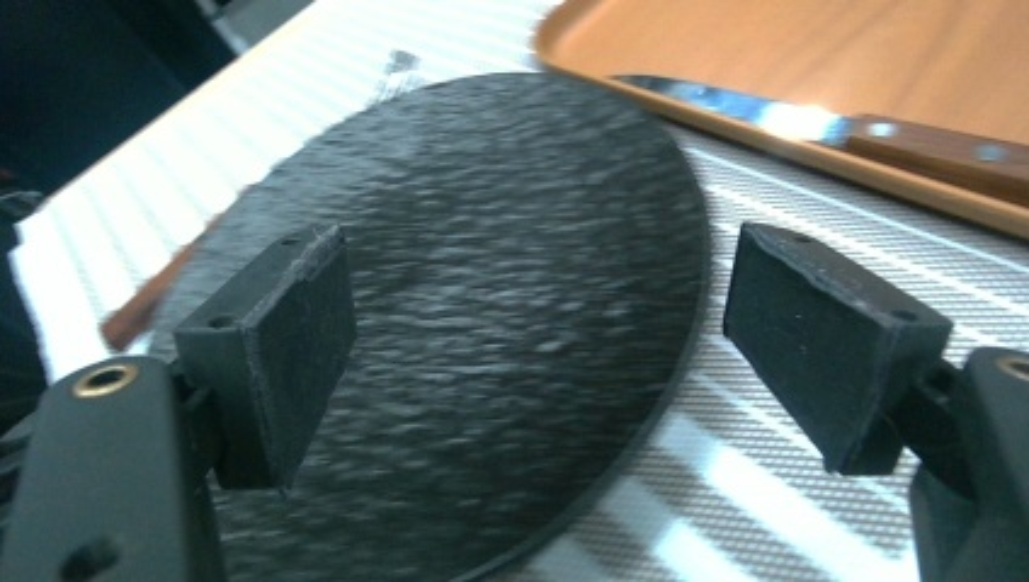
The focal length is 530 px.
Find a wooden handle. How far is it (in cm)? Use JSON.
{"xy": [981, 163], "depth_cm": 14.6}
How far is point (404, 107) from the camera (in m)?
0.241
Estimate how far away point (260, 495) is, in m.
0.155
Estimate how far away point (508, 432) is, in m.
0.145
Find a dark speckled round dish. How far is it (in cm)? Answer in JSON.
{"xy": [506, 185], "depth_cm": 20.4}
